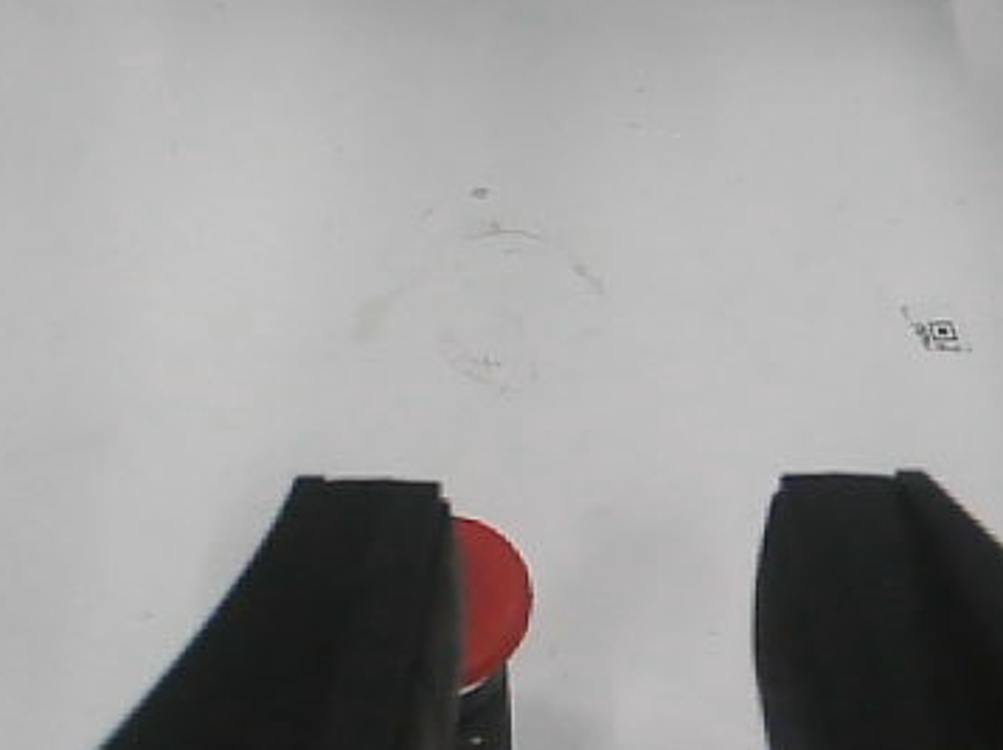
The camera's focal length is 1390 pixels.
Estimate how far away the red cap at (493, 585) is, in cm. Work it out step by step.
Real span ≈ 2.9 cm
Opposite edges: (491, 528), (497, 671)
Apparent span = √((497 − 491)² + (671 − 528)²) = 143 px
Depth = focal length × real span ÷ apparent span = 1390 × 2.9 ÷ 143 = 28.2 cm
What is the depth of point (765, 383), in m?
0.427
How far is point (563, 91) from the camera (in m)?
0.521
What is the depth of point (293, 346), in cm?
42.4
